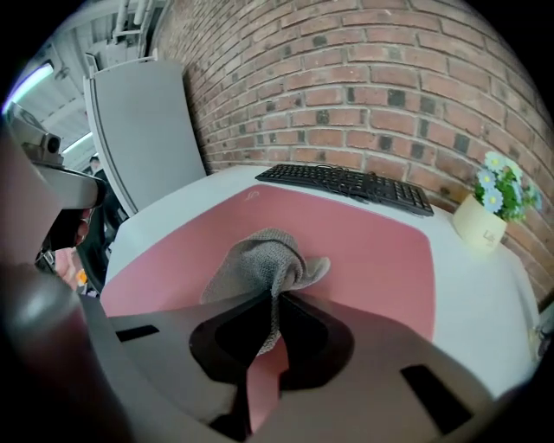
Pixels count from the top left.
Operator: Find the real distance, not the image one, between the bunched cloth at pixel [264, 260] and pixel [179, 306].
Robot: Somewhere around 12.6 centimetres.
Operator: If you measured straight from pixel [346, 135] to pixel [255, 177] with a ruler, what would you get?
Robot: approx 28.9 centimetres
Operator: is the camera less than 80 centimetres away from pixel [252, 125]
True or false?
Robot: true
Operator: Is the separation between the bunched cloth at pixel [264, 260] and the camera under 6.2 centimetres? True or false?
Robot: false
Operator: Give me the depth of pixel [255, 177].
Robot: The camera is 38.0 centimetres from pixel [255, 177].
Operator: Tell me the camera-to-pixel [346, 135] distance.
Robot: The camera is 29.1 centimetres from pixel [346, 135].
